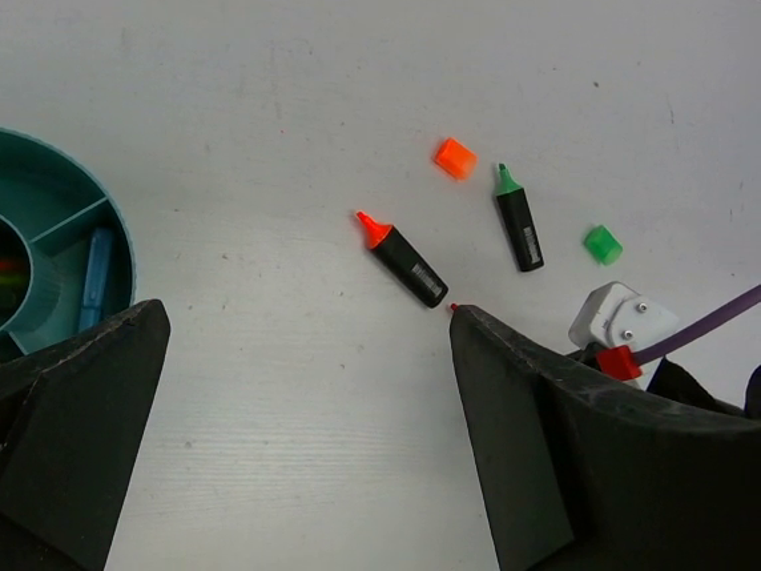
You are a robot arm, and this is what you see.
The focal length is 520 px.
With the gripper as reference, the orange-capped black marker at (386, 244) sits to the right.
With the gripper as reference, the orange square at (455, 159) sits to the right.
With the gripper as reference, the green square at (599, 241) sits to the right.
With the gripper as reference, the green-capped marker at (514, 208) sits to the right.
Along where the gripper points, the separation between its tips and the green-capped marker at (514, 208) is 244 mm.
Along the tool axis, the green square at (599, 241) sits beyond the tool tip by 246 mm.
